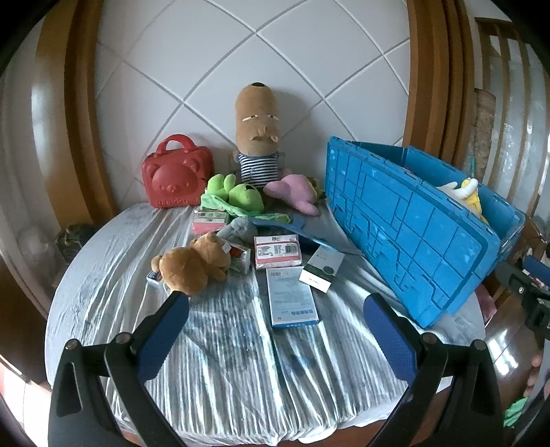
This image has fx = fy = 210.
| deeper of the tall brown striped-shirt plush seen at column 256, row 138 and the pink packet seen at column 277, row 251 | The tall brown striped-shirt plush. |
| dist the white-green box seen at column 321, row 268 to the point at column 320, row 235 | 20.8 centimeters. |
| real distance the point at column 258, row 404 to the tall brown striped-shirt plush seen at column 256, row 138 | 72.5 centimeters. |
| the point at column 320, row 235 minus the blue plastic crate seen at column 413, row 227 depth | 34.1 centimeters. |
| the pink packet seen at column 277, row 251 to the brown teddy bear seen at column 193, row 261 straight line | 20.6 centimeters. |
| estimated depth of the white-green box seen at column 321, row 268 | 49.7 centimeters. |
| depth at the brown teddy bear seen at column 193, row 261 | 45.3 centimeters. |
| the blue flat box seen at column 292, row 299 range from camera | 46.0 centimeters. |
